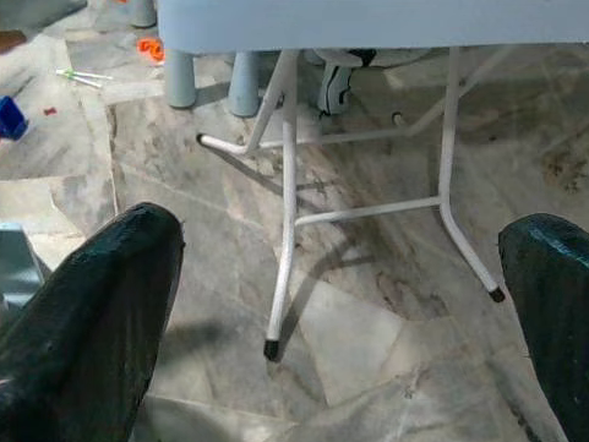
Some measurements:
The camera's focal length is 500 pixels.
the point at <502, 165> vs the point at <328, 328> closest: the point at <328, 328>
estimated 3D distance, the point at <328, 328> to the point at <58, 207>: 0.622 metres
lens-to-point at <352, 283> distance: 1.030 metres
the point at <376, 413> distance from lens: 0.883 metres
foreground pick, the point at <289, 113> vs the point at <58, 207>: the point at <289, 113>
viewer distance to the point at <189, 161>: 1.191 metres
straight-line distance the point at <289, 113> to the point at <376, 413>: 0.539 metres
